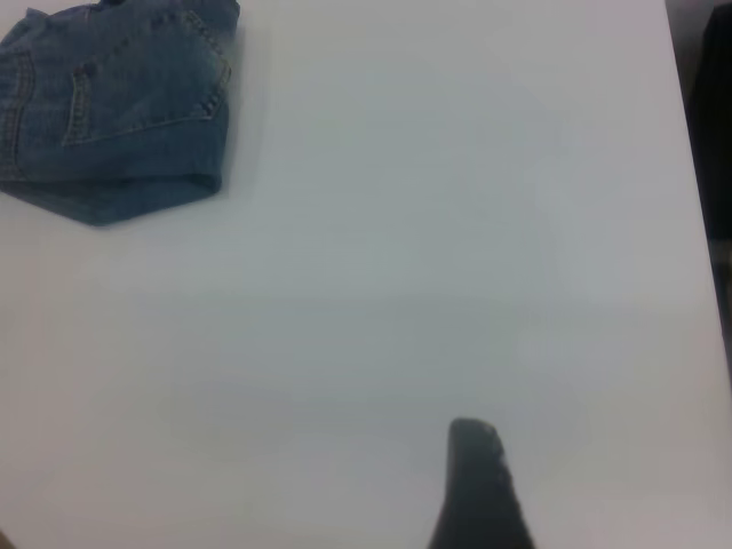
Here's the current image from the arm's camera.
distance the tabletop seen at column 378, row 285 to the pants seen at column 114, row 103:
262 millimeters
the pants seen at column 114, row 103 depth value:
560 millimeters
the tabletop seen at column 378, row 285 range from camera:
496 millimeters
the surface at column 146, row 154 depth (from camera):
538 millimeters
